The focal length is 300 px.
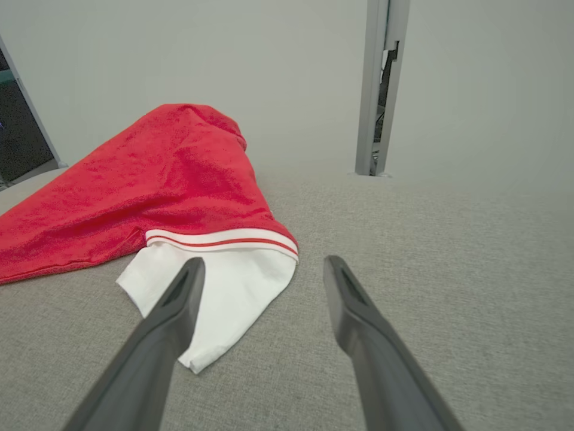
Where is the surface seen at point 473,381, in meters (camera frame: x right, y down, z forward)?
(0.104, 0.092, 0.170)

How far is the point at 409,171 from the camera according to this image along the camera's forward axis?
0.68 metres

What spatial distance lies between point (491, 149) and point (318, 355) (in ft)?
2.01

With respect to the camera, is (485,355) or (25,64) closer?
(485,355)

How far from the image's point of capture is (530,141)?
584 mm

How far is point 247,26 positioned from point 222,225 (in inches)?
20.27

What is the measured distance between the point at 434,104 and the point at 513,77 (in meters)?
0.13

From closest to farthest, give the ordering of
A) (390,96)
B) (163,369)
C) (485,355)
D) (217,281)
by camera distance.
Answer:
(163,369)
(485,355)
(217,281)
(390,96)

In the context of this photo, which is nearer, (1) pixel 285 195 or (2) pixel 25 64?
(1) pixel 285 195

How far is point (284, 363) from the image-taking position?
180 mm

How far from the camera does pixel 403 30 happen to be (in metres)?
0.54

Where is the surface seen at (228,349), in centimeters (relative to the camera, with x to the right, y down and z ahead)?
(-3.9, 8.8, 18.8)

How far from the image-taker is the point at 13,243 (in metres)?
0.25

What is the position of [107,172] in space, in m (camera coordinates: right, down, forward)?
(-0.190, -0.045, 0.293)

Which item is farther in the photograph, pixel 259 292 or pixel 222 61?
pixel 222 61

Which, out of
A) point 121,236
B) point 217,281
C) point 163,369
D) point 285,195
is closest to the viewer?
point 163,369

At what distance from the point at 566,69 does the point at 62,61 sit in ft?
3.64

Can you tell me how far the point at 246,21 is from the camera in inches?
22.87

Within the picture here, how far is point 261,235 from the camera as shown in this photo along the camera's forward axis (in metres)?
0.24

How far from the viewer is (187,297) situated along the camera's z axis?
7.9cm

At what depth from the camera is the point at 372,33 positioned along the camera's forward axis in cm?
55.3

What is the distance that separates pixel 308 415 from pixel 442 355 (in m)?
0.09

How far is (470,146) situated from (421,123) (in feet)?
0.35
